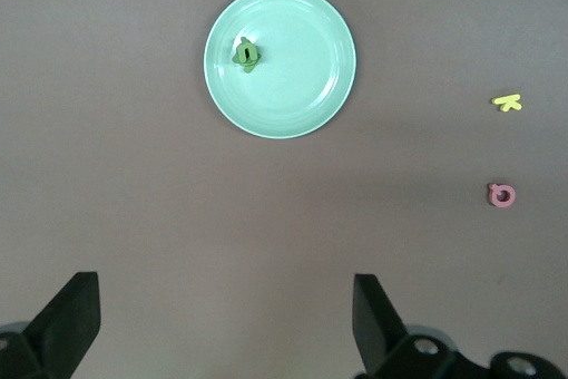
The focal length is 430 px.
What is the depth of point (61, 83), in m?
0.616
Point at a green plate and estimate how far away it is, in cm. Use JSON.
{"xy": [311, 47], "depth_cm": 58.4}
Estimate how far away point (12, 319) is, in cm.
68.4
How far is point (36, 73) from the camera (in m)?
0.616
